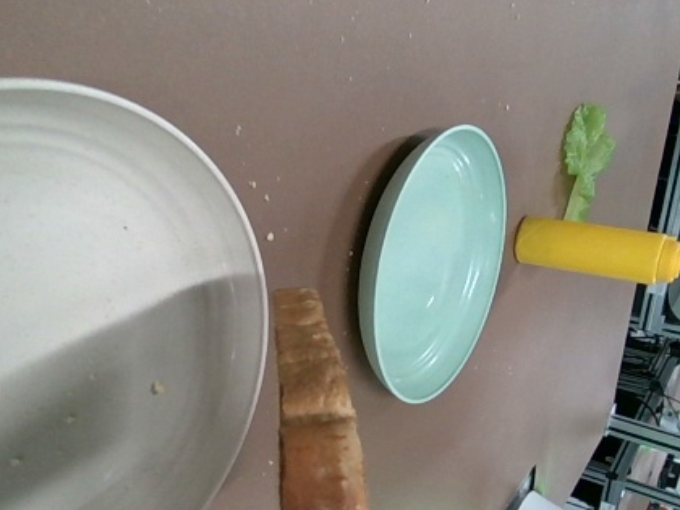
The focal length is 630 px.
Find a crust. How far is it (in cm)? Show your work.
Position in the image: (323, 470)
Endpoints: (281, 454), (362, 452)
Apparent size = √((362 - 281)² + (454 - 452)²) = 81 px
True size ≈ 1.7 cm
Distance = focal length × true size / apparent size = 630 × 1.7 / 81 = 13.2 cm
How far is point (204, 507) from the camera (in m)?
0.29
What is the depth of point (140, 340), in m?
0.26
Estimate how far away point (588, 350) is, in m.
1.10
